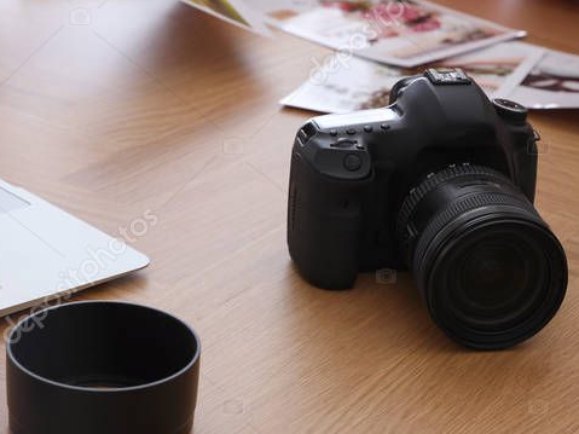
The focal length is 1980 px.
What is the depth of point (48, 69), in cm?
142.9
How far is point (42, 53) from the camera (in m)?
1.453
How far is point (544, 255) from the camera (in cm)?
114.8
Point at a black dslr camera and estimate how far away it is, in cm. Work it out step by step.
Location: (430, 206)
Opposite edges: (307, 122), (562, 297)
Apparent size = √((562 - 307)² + (297 - 122)²) = 309 px
Physical size ≈ 18.5 cm
Depth = focal length · physical size / apparent size = 1980 · 18.5 / 309 = 118.5 cm
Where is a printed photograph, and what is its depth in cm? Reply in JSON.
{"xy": [372, 19], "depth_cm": 157.9}
